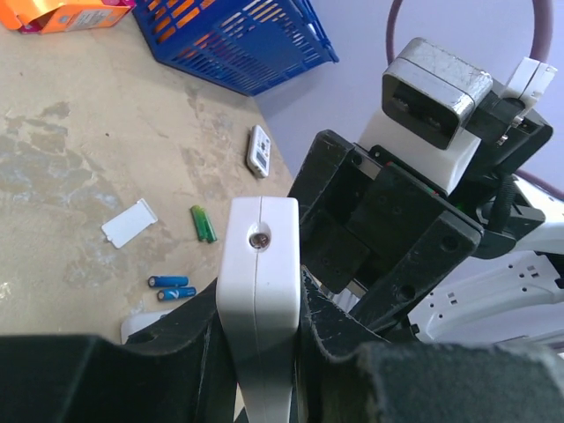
Q: Tell me the distance between the point at <481, 294> and the point at <236, 218>. In centimeters, please. Use a full sentence.
A: The distance of the point at <481, 294> from the point at <236, 218> is about 47.4 cm.
Q: What's the depth to the point at <481, 294> (centimeters)? Use a full sentence.
A: As far as I can tell, the point at <481, 294> is 46.2 cm from the camera.
Q: Tell me whether the point at <534, 189> is closer to the camera than the point at <370, 257>. Yes or no?
A: no
Q: how far away is the point at <176, 124> from the point at <32, 256>
In centimeters, please. Use a full sentence.
A: Measured point to point, the point at <32, 256> and the point at <176, 124> are 27.5 cm apart.
Q: distance camera the point at <92, 27>
In centimeters, please. Use a full sentence.
A: Measured from the camera, the point at <92, 27> is 38.3 cm away.
Q: Camera-to-point at <176, 124> range (centimeters)? Use a full sentence.
A: The image puts the point at <176, 124> at a depth of 46.1 cm.
Q: I'd like to know which is nearer the camera: the point at <236, 218> or the point at <32, 256>. Use a full sentence.
A: Of the point at <236, 218> and the point at <32, 256>, the lower depth value goes to the point at <236, 218>.
